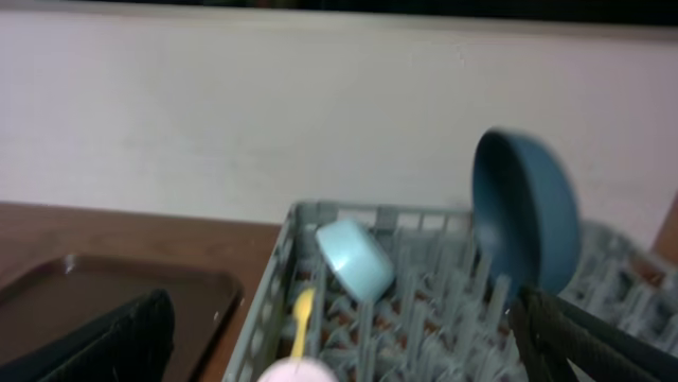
Camera-wise, the spot at 509,98 or the spot at 190,337, which is closer? The spot at 190,337
From the camera, how far is the spot at 327,134? 595 mm
Could you tell me how far apart the spot at 509,98 and the spot at 243,291 really are? 510 mm
Which sits closer to the camera, the spot at 429,106 or the spot at 243,291, in this frame? The spot at 243,291
Depth-wise, which is further back, the spot at 350,46 or the spot at 36,141? The spot at 36,141
